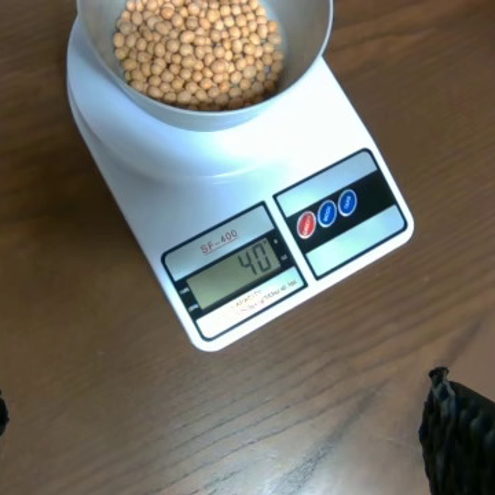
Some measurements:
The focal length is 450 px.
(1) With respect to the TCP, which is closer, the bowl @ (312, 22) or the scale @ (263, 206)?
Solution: The scale
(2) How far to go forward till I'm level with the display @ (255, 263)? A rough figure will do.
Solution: About 15 cm
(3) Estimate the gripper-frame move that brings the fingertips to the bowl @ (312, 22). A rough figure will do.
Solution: 5 cm right, 8 cm up and 18 cm forward
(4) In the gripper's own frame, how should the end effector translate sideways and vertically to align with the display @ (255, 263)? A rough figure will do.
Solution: 2 cm right and 5 cm down
